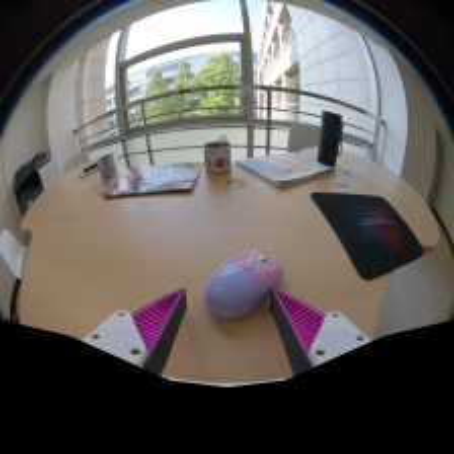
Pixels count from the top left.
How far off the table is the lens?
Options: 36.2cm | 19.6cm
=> 19.6cm
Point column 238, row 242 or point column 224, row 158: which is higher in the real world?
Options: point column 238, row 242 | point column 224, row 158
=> point column 224, row 158
